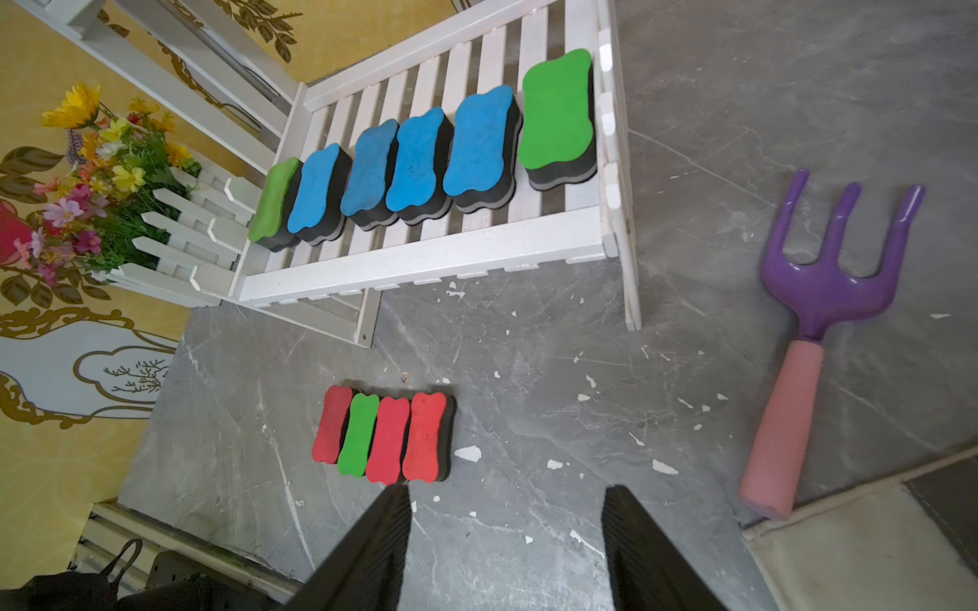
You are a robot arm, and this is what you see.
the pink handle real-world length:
104mm
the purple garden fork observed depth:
232mm
